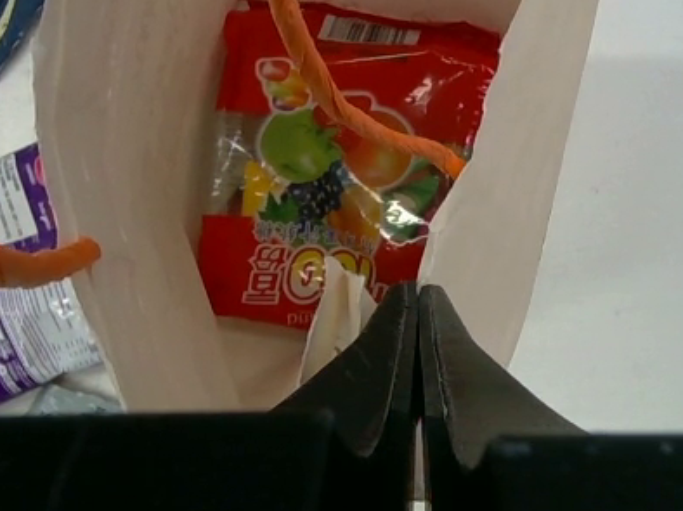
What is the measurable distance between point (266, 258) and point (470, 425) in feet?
0.774

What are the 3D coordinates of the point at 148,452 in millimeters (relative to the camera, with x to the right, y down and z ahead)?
(-9, 10, 36)

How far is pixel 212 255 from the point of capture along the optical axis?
0.310 m

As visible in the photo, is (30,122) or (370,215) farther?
(30,122)

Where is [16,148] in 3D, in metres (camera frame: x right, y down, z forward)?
(-0.178, -0.060, 0.395)

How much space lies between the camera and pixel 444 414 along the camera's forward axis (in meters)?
0.082

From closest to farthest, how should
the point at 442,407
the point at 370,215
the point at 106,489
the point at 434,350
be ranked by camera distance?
1. the point at 106,489
2. the point at 442,407
3. the point at 434,350
4. the point at 370,215

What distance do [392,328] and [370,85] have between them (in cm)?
20.7

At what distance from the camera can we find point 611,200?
0.381 metres

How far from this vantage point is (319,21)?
0.313 meters

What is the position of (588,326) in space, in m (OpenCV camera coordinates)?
(0.140, 0.041, 0.376)

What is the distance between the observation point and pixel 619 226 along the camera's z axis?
0.379 meters

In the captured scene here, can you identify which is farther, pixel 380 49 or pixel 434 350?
pixel 380 49

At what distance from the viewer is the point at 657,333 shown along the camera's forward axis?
37.4 centimetres

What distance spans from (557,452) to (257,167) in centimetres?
28.4

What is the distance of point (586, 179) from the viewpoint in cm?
38.3

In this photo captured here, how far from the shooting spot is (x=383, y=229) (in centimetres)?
30.6

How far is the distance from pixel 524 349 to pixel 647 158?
0.441ft

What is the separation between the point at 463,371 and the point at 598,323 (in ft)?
1.008

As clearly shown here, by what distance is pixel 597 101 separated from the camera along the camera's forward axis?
386 mm

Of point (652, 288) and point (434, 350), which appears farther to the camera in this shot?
point (652, 288)

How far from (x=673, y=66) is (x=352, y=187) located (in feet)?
0.740

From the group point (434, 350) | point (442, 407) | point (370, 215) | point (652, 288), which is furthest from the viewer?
point (652, 288)
